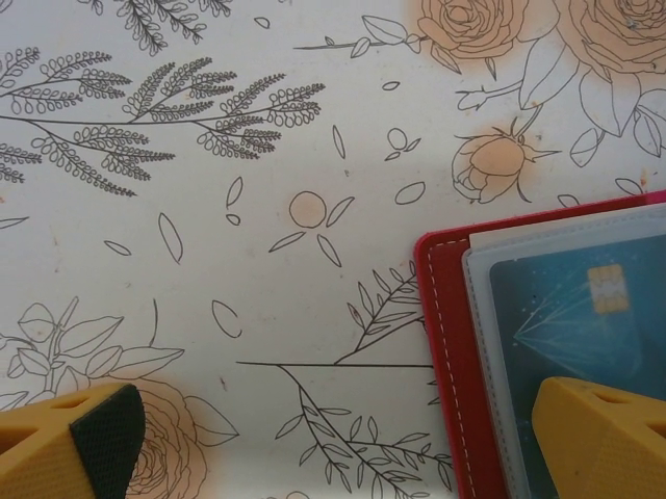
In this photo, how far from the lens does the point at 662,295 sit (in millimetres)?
96

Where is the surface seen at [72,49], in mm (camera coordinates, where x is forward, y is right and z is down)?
(103, -65, -51)

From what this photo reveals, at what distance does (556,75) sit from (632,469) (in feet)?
0.288

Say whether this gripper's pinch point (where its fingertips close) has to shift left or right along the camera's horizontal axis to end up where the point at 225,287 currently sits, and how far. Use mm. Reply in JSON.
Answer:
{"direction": "left", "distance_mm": 28}

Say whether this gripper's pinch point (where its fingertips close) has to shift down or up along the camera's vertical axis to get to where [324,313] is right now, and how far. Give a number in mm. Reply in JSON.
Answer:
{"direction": "up", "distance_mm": 19}

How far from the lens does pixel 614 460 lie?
0.068 metres

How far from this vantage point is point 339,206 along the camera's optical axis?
102mm

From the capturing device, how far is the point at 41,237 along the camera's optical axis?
10.3cm

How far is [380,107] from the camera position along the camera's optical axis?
0.336ft

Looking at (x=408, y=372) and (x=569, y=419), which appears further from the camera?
(x=408, y=372)

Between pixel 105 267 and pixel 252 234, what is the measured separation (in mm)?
38

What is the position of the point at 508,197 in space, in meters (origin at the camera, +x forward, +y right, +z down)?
(0.102, 0.045, -0.013)

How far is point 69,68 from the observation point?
10.3cm

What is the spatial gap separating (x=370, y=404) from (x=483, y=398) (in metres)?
0.028

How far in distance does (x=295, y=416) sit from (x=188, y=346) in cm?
3.2

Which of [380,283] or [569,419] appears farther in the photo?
[380,283]

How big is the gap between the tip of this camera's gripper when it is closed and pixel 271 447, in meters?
0.024

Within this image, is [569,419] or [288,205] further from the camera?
[288,205]

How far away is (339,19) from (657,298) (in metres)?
0.103

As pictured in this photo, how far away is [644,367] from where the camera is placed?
0.095m

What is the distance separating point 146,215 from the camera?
4.04 inches

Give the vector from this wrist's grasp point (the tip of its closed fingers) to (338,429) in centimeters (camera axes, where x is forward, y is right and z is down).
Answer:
(0.8, 0.1, 1.0)

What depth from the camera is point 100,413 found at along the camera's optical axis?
3.11 inches

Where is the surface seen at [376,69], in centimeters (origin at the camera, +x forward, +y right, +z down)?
(10.3, 1.2, -4.5)
